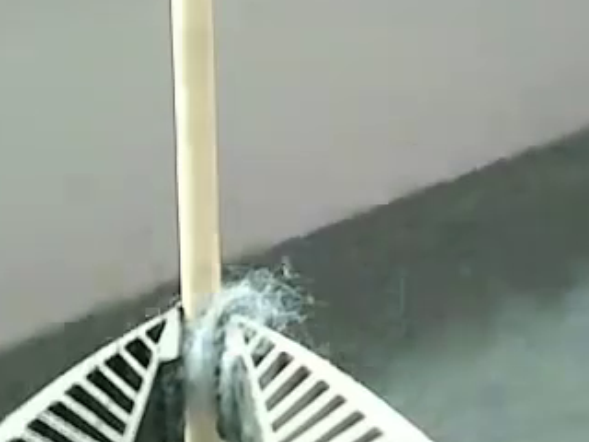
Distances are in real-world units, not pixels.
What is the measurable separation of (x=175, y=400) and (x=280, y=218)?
0.359 m

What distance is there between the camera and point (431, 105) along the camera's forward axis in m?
0.473

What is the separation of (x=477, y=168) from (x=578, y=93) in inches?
2.95

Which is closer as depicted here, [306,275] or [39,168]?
[39,168]

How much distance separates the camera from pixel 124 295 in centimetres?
47.6

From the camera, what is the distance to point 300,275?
1.567 feet

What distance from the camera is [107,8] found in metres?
0.340

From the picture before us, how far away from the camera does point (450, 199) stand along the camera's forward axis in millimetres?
507

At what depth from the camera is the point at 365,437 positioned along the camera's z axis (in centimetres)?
10.3

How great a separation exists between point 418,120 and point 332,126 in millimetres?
57

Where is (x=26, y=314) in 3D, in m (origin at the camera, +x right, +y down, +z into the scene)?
(-0.148, 0.051, 0.452)

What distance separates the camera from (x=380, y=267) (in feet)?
1.570

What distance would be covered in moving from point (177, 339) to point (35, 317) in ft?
1.155

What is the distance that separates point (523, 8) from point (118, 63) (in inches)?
8.63

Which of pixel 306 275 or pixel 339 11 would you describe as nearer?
pixel 339 11

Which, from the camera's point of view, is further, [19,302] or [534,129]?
[534,129]

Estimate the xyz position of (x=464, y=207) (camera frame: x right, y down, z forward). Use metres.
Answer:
(0.101, -0.008, 0.504)

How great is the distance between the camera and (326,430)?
4.16 inches

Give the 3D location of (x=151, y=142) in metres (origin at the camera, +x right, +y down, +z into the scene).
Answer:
(-0.070, -0.039, 0.406)

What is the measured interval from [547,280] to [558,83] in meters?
0.122

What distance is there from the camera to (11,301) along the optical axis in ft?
1.446
